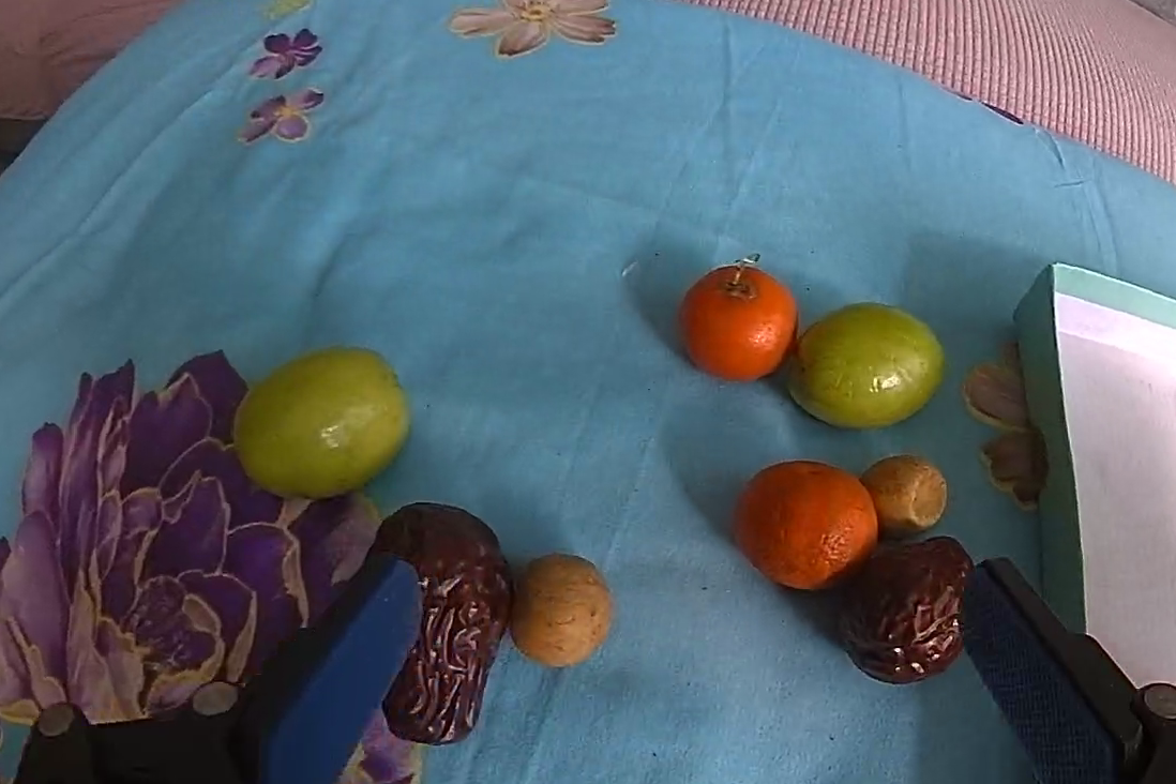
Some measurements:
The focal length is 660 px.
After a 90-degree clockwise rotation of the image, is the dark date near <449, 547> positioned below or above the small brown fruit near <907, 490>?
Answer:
Above
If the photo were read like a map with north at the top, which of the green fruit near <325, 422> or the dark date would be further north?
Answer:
The green fruit
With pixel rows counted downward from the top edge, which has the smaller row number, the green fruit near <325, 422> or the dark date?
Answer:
The green fruit
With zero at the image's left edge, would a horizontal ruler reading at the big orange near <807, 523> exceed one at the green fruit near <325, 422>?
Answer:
Yes
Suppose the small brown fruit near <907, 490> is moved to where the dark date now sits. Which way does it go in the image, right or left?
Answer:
Left
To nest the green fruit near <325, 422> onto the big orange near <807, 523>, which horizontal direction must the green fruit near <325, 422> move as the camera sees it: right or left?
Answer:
Right
